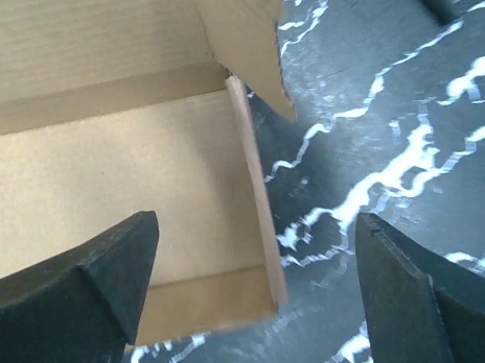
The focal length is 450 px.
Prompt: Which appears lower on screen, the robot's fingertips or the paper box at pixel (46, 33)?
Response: the robot's fingertips

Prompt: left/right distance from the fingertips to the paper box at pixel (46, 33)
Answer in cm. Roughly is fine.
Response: left by 6

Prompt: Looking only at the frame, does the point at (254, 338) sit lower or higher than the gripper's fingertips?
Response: lower

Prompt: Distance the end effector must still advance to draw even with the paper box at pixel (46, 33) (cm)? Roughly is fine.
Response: 4

